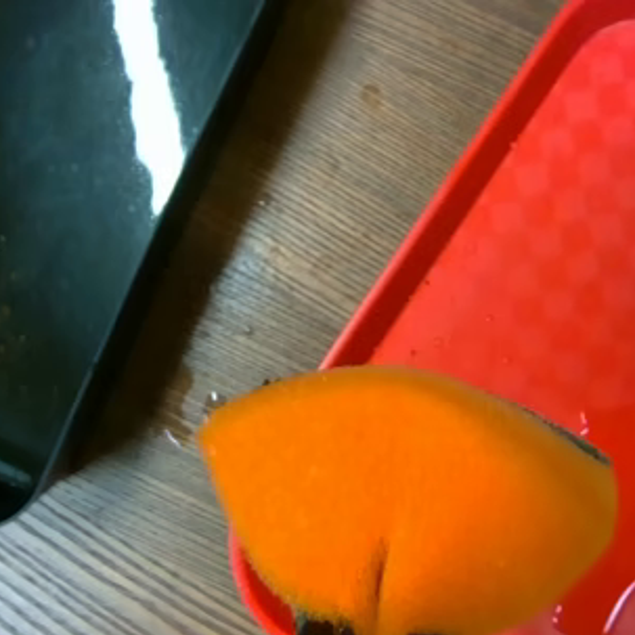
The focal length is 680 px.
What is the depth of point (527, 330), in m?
0.268
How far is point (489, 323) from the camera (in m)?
0.268
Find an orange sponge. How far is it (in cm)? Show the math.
Position in the image: (422, 510)
Edge pixels: (279, 384), (510, 626)
Span in the image = √((510 - 279)² + (626 - 384)²) = 335 px
True span ≈ 4.6 cm
Depth = focal length · true span / span in the image = 680 · 4.6 / 335 = 9.3 cm
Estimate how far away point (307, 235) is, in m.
0.271
